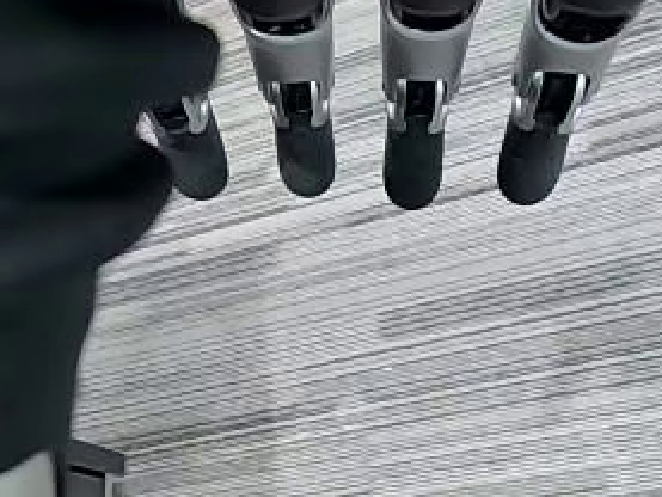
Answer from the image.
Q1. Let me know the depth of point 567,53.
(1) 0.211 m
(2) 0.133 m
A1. (2) 0.133 m

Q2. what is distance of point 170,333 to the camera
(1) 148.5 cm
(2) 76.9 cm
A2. (2) 76.9 cm

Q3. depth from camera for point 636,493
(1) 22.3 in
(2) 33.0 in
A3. (1) 22.3 in

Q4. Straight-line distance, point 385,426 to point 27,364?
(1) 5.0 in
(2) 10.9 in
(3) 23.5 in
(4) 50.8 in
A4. (3) 23.5 in

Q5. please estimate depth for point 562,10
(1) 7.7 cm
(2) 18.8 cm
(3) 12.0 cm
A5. (3) 12.0 cm

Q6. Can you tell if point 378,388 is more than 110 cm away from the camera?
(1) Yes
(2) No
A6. (2) No

